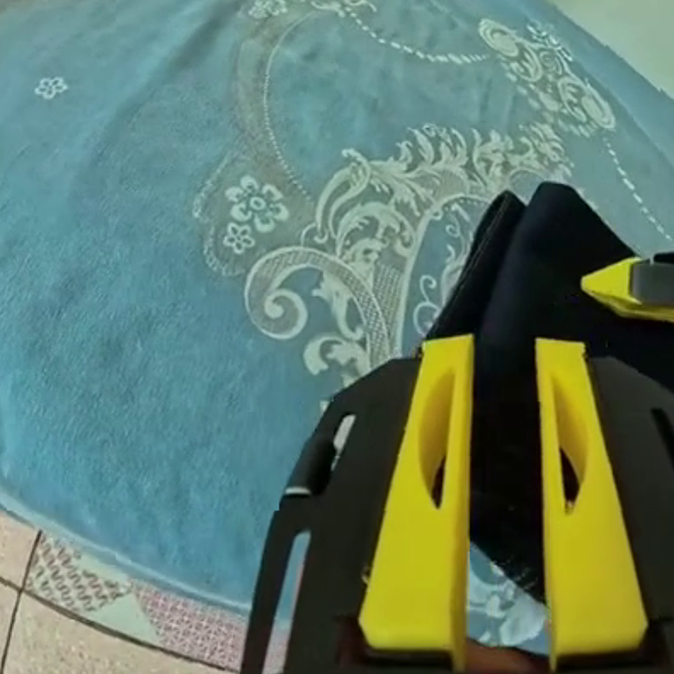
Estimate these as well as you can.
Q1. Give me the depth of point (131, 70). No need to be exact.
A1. Roughly 42 cm.

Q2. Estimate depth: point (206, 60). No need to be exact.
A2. Roughly 46 cm.

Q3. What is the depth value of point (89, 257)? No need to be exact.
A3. Roughly 33 cm.

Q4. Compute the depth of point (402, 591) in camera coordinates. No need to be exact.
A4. Roughly 7 cm.

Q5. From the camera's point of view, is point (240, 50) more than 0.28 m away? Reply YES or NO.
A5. YES.

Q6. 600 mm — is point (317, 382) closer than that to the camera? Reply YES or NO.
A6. YES.

